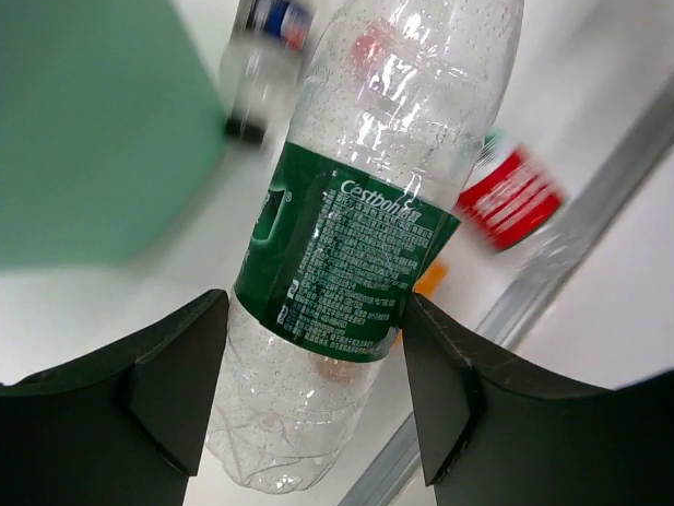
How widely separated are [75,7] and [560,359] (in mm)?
376

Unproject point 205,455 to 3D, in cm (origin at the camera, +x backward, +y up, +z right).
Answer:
(-34.1, -16.3, -10.6)

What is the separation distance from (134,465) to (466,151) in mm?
117

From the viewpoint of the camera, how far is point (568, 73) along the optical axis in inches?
14.26

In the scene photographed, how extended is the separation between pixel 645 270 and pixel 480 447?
0.356 metres

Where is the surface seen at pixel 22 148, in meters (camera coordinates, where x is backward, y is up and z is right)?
(-0.165, 0.041, -0.124)

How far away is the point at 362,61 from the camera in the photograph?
124 mm

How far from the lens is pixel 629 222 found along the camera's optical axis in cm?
35.1

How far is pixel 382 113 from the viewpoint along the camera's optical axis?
12.2 centimetres

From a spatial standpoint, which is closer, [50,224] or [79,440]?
[79,440]

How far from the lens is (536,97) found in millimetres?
361

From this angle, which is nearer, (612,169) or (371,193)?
(371,193)

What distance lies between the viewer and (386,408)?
346mm

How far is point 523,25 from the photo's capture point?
36.3cm

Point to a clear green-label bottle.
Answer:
(338, 261)

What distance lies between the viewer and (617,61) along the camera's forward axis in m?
0.363

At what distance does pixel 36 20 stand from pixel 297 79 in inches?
9.20
